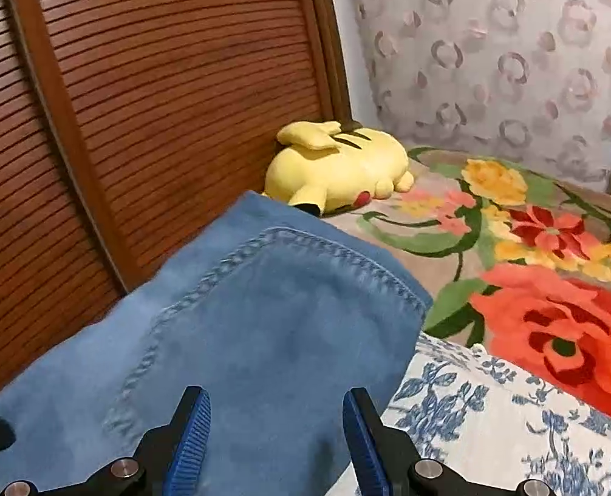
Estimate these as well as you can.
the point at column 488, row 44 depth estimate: 136.8 centimetres
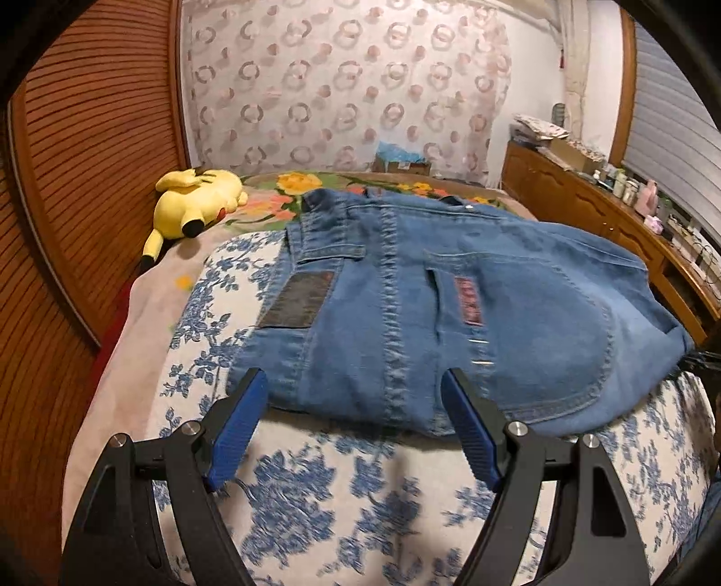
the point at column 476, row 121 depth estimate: 154.7 centimetres
